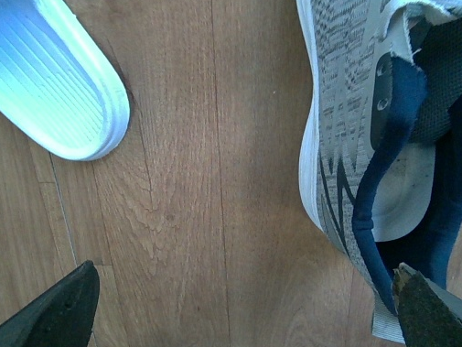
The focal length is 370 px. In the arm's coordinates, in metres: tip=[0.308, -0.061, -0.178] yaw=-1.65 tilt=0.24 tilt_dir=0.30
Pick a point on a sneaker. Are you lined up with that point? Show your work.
Sneaker: at (349, 110)
Going straight down, the gripper lands at: (242, 155)
Gap right in the picture ≈ 0.049 m
Gap up in the picture ≈ 0.041 m
Picture right, in the arm's axes = (cos(yaw), sin(yaw)) = (cos(-1.65), sin(-1.65)) = (-0.079, -0.997)
Picture up, in the arm's axes = (-sin(yaw), cos(yaw)) = (0.997, -0.079)
Move = gap right × picture right + gap up × picture up = 0.049 × (-0.079, -0.997) + 0.041 × (0.997, -0.079) = (0.037, -0.052) m
Target = tip + move = (0.308, -0.061) + (0.037, -0.052) = (0.345, -0.113) m
Length of the move = √(0.037² + (-0.052)²) = 0.064 m
Lined up (within 0.02 m)? 0.064 ≥ 0.02, so no
